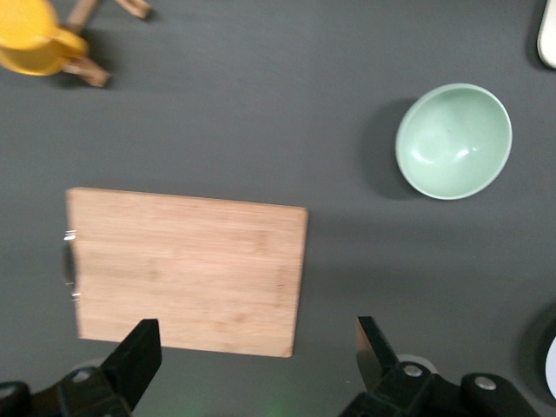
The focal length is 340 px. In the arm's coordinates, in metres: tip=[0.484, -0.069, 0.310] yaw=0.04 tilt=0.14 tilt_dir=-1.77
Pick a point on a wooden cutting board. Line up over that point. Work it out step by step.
Wooden cutting board: pixel (209, 267)
Going straight down, the gripper lands at: (280, 206)
Offset right in the image ≈ -0.105 m
Offset up in the image ≈ -0.088 m
Image right, in the arm's axes = (cos(yaw), sin(yaw)) = (cos(0.04), sin(0.04)) = (0.999, 0.040)
Image up, in the arm's axes = (-sin(yaw), cos(yaw)) = (-0.040, 0.999)
Move = offset right × image right + offset up × image up = -0.105 × (0.999, 0.040) + (-0.088) × (-0.040, 0.999) = (-0.101, -0.092) m
New position = tip + move = (0.484, -0.069) + (-0.101, -0.092) = (0.383, -0.161) m
Distance to move = √((-0.101)² + (-0.092)²) = 0.137 m
Already lined up (within 0.02 m)? 0.137 ≥ 0.02, so no
